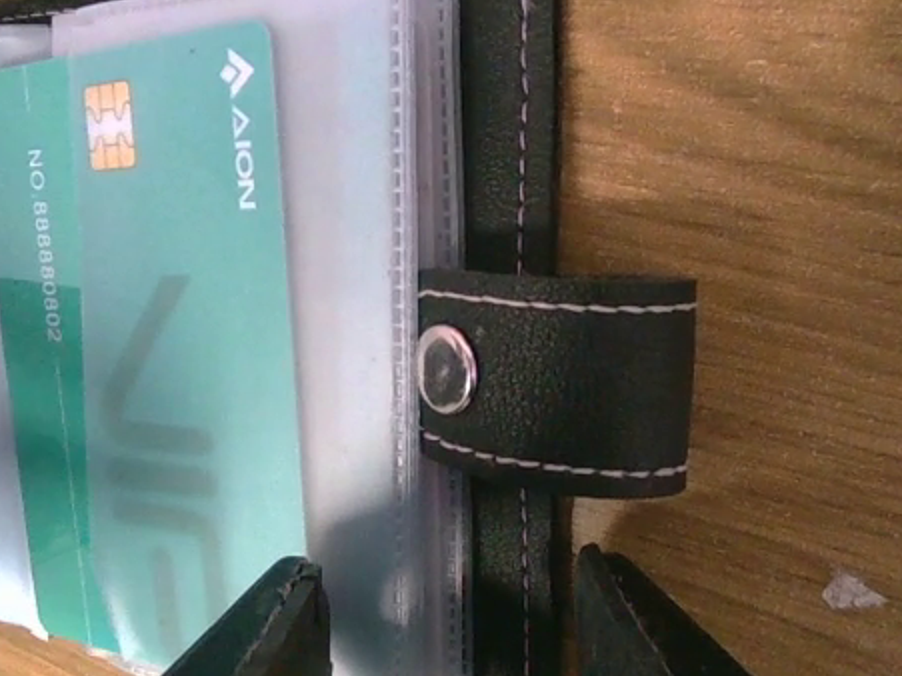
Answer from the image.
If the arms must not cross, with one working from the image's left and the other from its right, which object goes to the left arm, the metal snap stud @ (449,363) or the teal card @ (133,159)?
The teal card.
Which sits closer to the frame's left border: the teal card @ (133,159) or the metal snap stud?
The teal card.
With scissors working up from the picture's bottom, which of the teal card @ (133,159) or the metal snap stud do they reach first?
The metal snap stud.
